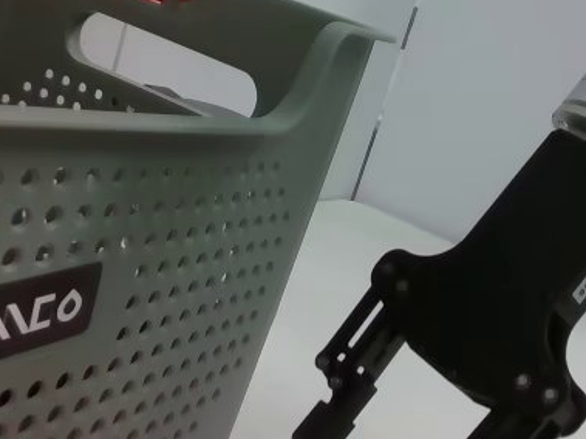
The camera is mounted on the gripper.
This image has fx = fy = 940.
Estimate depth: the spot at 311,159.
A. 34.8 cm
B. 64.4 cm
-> A
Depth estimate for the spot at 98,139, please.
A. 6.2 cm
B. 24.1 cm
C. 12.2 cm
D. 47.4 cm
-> B
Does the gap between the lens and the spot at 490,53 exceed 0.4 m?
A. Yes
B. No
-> A
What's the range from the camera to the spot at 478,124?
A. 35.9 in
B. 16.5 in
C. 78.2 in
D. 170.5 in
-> A
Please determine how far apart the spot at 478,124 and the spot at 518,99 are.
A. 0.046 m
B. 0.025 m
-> A
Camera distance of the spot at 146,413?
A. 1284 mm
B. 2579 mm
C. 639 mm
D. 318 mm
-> D
